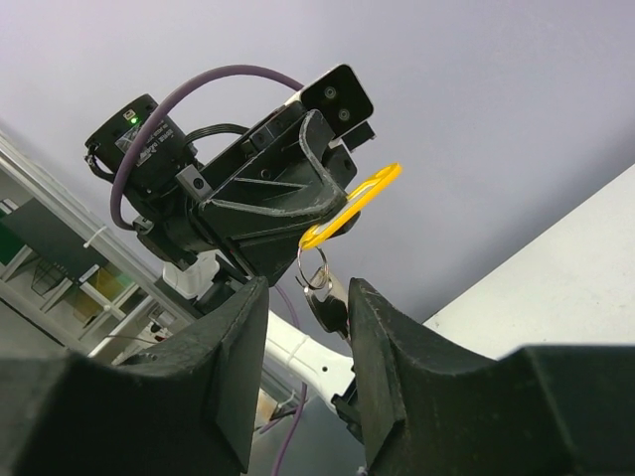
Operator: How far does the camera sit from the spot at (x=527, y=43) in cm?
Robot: ~63.2 cm
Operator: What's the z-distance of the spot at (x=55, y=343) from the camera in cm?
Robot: ~275.7 cm
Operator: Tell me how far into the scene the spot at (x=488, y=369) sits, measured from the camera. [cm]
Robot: ~4.0 cm
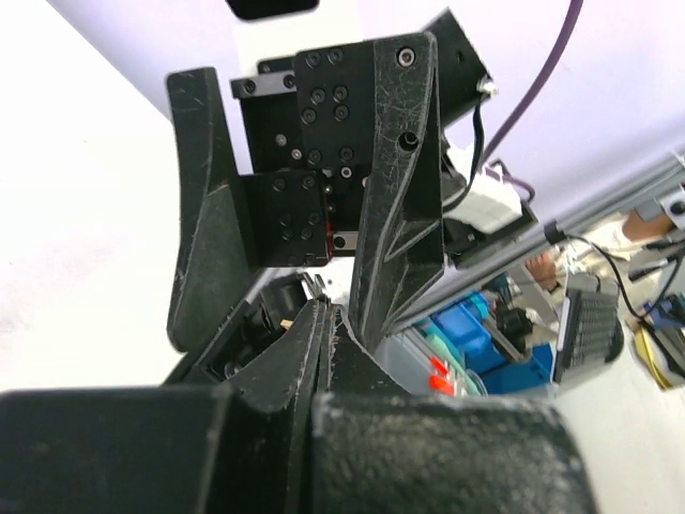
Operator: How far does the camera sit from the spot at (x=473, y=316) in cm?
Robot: ~115.9 cm
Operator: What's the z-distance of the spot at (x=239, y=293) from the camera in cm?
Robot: ~19.5 cm
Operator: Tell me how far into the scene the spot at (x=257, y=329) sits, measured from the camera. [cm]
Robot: ~63.4 cm
